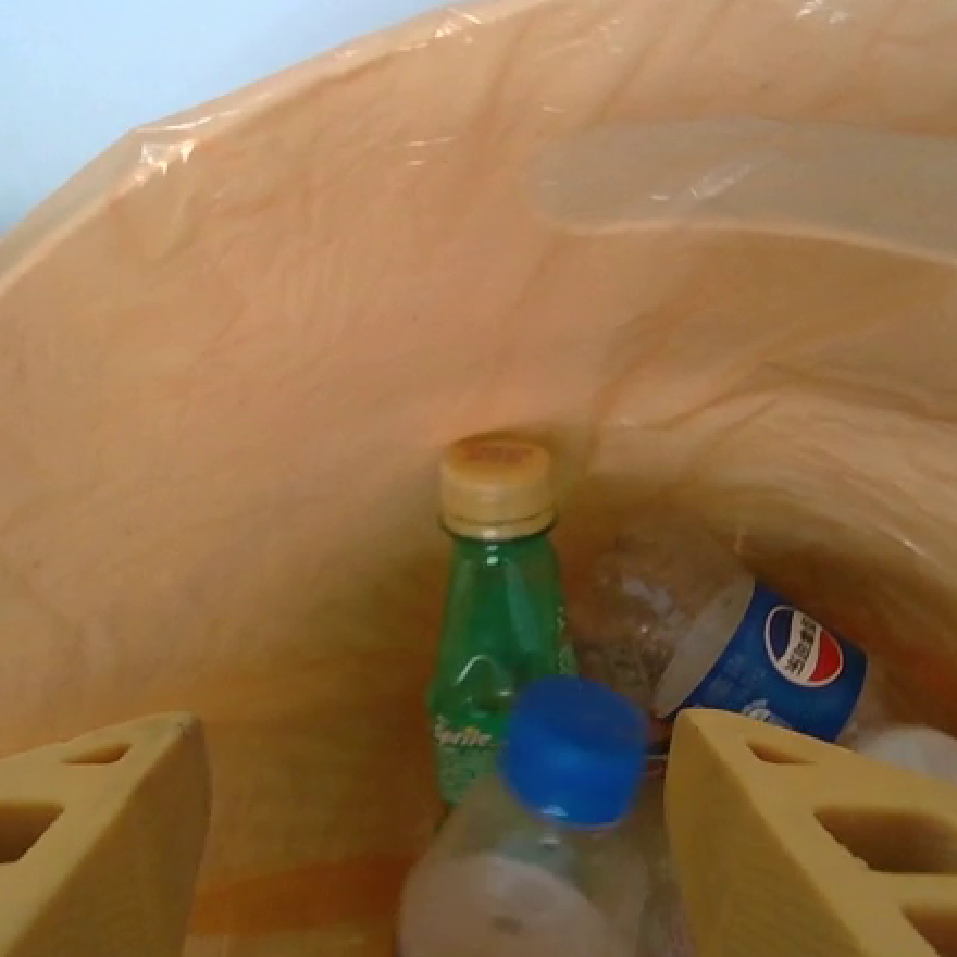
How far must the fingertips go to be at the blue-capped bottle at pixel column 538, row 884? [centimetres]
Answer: 11.3 cm
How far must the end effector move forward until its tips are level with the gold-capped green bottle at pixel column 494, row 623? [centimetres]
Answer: 11.3 cm
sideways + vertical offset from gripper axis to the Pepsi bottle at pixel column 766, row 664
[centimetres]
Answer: right by 10.1 cm, down by 10.8 cm
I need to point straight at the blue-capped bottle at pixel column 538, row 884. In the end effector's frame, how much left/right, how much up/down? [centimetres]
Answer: right by 2.1 cm, down by 9.7 cm
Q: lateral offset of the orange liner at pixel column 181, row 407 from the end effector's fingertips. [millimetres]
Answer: left by 54 mm
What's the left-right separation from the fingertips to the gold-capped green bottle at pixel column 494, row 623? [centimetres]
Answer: right by 1.4 cm
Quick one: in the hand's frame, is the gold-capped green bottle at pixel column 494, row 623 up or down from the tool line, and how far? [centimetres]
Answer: down by 7.3 cm
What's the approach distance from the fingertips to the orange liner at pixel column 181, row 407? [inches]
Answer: 3.6 in
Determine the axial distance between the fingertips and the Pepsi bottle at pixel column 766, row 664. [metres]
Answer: 0.138 m
